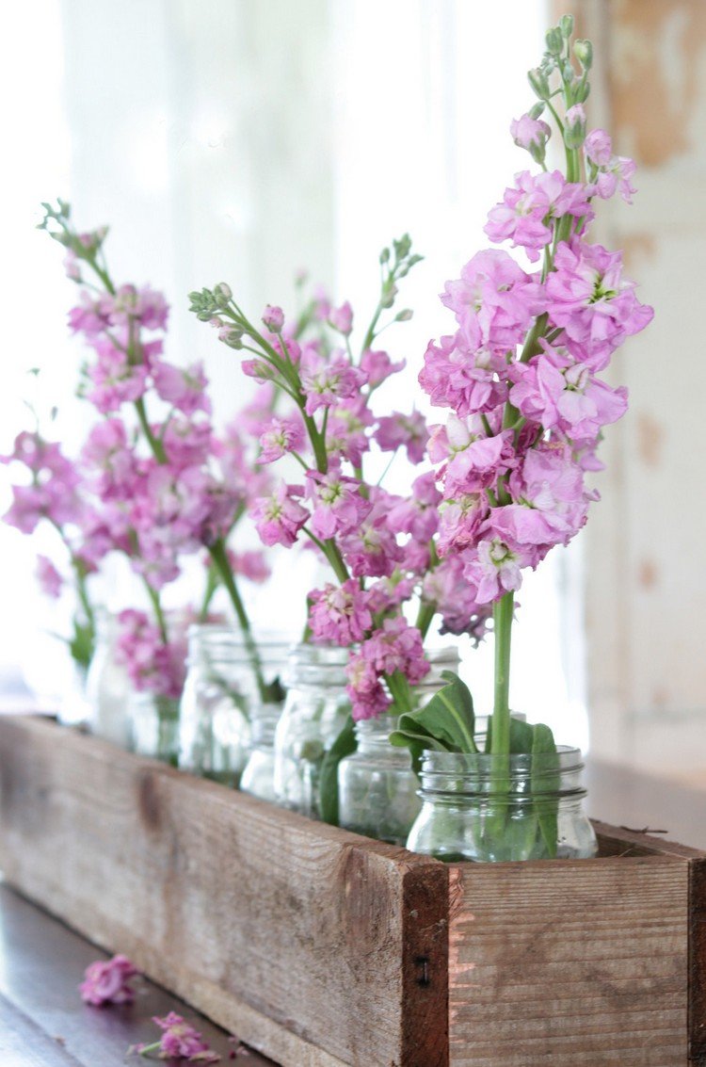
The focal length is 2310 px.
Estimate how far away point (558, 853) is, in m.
1.066
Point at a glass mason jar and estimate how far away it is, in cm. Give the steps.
Pixel: (387, 767)
Opposite edges: (360, 832), (434, 650)
Size in pixels = sqrt((434 - 360)^2 + (832 - 650)^2) = 196 px
Physical size: about 9.8 cm
Depth = focal length * physical size / size in pixels = 2310 * 9.8 / 196 = 115.5 cm
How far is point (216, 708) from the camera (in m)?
1.409
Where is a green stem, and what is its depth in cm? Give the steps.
Pixel: (240, 612)
Opposite edges: (215, 542), (265, 703)
Size in pixels = sqrt((265 - 215)^2 + (703 - 542)^2) = 169 px
Physical size: about 10.4 cm
Depth = focal length * physical size / size in pixels = 2310 * 10.4 / 169 = 142.2 cm
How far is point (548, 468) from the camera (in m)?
1.004
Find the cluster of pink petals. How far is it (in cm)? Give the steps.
Pixel: (530, 386)
Opposite edges: (471, 630), (582, 113)
Size in pixels = sqrt((582 - 471)^2 + (630 - 113)^2) = 529 px
Physical size: about 23.1 cm
Depth = focal length * physical size / size in pixels = 2310 * 23.1 / 529 = 100.9 cm
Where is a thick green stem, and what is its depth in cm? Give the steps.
Pixel: (502, 673)
Opposite edges: (499, 754), (505, 594)
Size in pixels = sqrt((505 - 499)^2 + (754 - 594)^2) = 160 px
Physical size: about 7.3 cm
Depth = focal length * physical size / size in pixels = 2310 * 7.3 / 160 = 105.4 cm
